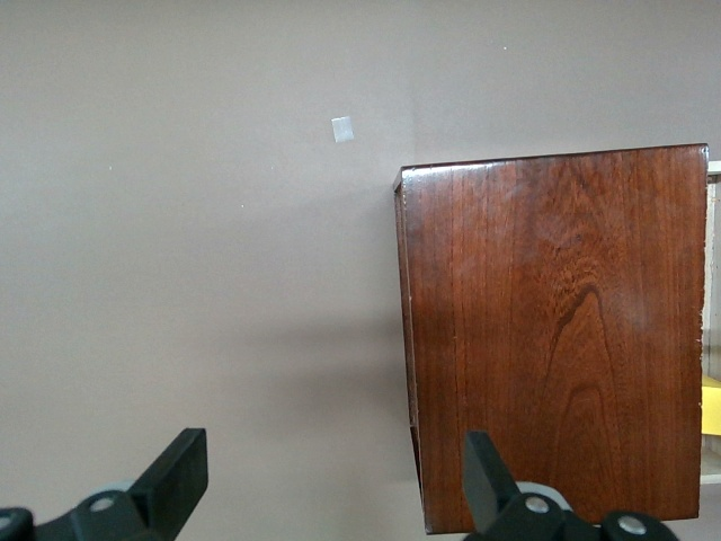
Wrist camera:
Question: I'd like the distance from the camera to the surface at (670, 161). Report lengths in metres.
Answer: approximately 0.360m

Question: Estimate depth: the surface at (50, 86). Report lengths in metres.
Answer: approximately 0.566m

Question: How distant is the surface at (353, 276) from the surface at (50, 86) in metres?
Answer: approximately 0.468m

